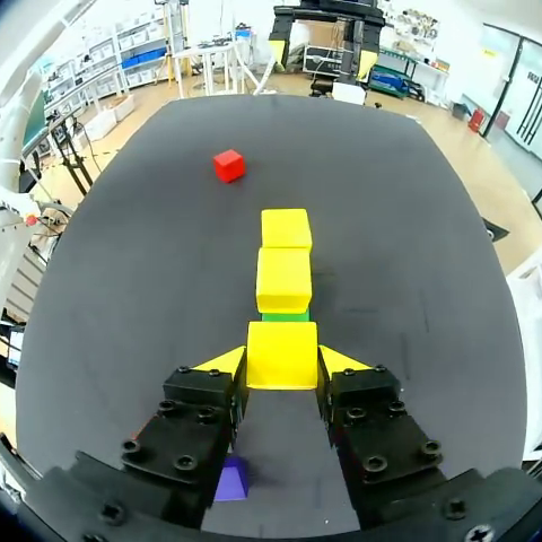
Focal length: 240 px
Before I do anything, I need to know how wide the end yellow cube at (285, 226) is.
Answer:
3.0 cm
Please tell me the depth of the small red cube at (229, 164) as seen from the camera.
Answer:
27.8 cm
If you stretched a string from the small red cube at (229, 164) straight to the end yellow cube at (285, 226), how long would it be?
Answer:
18.1 cm
